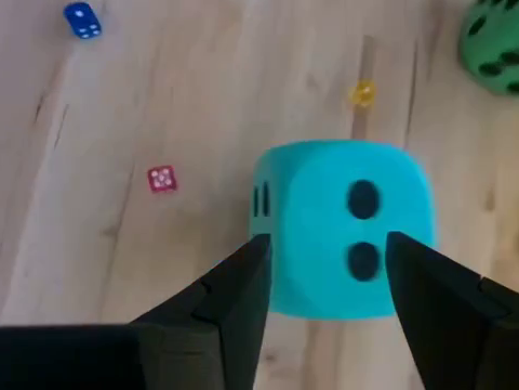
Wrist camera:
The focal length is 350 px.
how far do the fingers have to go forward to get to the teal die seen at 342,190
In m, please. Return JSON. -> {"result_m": 0.054}
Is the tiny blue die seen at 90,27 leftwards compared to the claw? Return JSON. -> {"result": true}
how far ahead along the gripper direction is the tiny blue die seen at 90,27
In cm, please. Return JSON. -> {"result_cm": 11.9}
